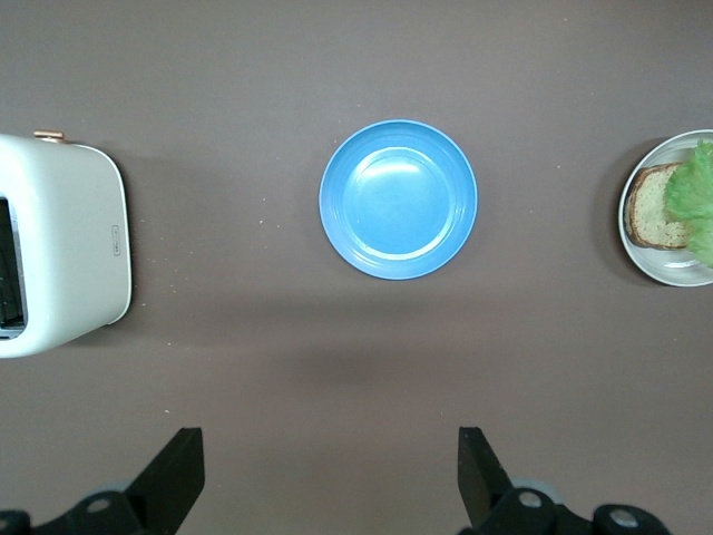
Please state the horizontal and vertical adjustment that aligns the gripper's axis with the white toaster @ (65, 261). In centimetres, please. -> Go 29.4 centimetres left and 4.9 centimetres up.
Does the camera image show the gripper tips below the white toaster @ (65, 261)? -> Yes.
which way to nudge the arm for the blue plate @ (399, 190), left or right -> The answer is right.
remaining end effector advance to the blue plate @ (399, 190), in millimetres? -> 408 millimetres forward.
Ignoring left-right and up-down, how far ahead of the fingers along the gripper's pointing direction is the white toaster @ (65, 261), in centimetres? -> 28.1 centimetres or so.
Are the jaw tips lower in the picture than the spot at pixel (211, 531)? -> No.
